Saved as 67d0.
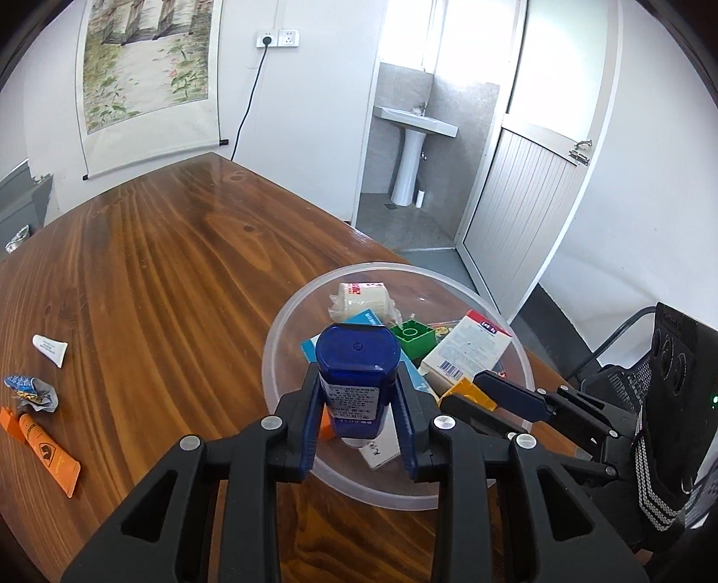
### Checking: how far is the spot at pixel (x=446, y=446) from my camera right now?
approx. 6.9 centimeters

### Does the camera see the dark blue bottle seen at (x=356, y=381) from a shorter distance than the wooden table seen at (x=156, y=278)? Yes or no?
yes

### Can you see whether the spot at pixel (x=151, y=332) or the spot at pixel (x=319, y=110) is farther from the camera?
the spot at pixel (x=319, y=110)

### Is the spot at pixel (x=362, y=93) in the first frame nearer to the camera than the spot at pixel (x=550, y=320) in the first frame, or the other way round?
the spot at pixel (x=362, y=93) in the first frame

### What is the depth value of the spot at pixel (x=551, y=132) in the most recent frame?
approx. 78.7 centimeters

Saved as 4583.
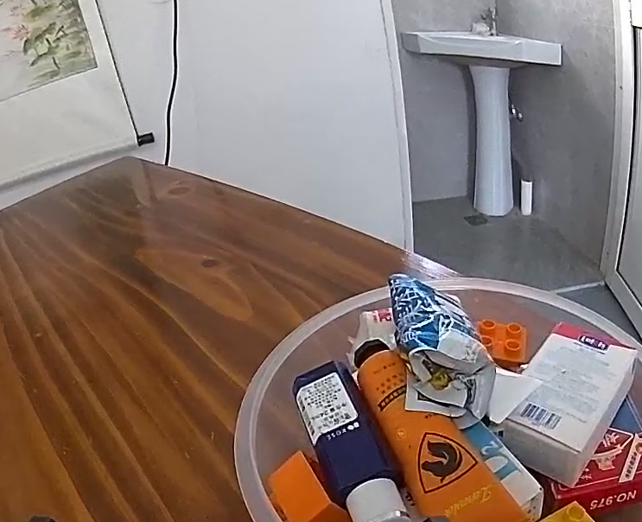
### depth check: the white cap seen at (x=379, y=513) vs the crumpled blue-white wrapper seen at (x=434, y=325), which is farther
the crumpled blue-white wrapper

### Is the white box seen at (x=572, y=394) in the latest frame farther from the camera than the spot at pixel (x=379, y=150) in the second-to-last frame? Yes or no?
no

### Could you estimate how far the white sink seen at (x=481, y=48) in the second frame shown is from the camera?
approx. 190.6 centimeters

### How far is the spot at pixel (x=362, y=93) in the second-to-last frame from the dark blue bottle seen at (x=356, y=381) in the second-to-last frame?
approx. 128.8 centimeters

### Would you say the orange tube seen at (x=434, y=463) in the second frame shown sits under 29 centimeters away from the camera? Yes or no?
yes

